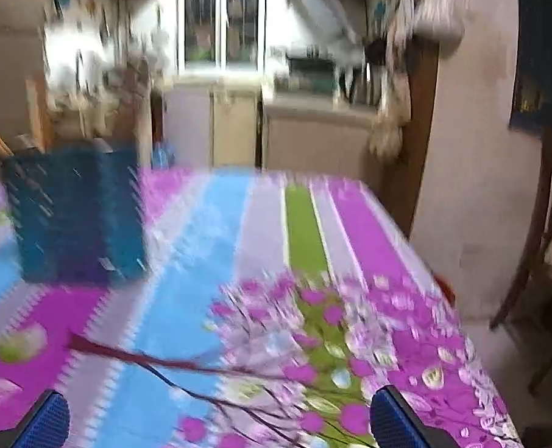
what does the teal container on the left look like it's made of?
it looks like it's made of plastic.
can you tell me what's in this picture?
a table with a colorful striped and floral cover has a teal container on its left side, with a blurry kitchen and a window behind it and two dark gripper tips at the bottom edge.
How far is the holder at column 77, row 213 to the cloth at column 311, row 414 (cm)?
Straight line: 25.5 centimeters.
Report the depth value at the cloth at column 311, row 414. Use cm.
Roughly 21.6 centimeters.
